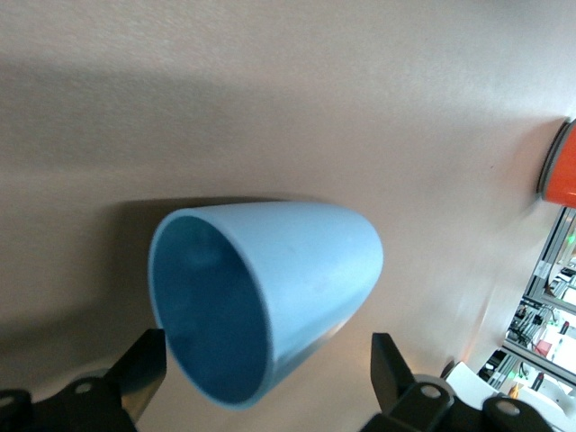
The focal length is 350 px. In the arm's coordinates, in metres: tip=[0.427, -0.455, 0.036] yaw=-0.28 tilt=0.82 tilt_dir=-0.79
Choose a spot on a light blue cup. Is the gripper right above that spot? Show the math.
Light blue cup: pixel (271, 278)
Spot straight below the gripper: (258, 343)
Error right in the picture: about -0.012 m, after correcting for the viewing angle (in raw pixels, the point is right of the landing spot)
Error up in the picture: about 0.058 m
Picture right, in the arm's axes = (cos(yaw), sin(yaw)) = (cos(-0.28), sin(-0.28)) = (0.961, -0.276)
Picture up, in the arm's axes = (-sin(yaw), cos(yaw)) = (0.276, 0.961)
Move = error right * picture right + error up * picture up = -0.012 * (0.961, -0.276) + 0.058 * (0.276, 0.961) = (0.004, 0.059) m
New position = tip + move = (0.427, -0.455) + (0.004, 0.059) = (0.431, -0.396) m
Length of the move = sqrt(0.004^2 + 0.059^2) = 0.059 m
Lined up (within 0.02 m)? 0.059 >= 0.02, so no
